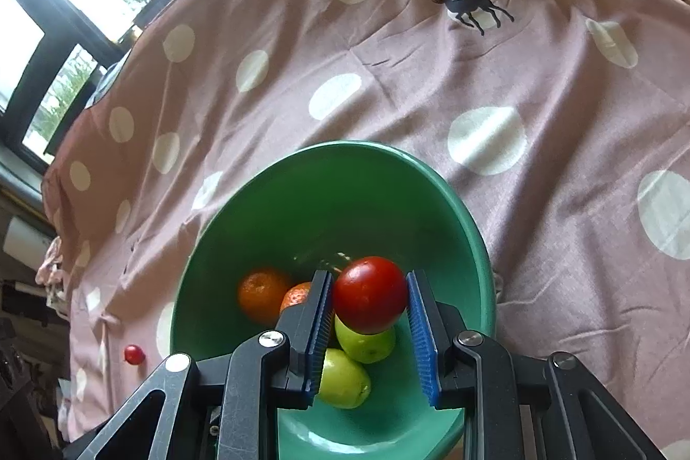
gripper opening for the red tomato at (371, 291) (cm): 3
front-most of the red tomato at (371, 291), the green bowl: red tomato
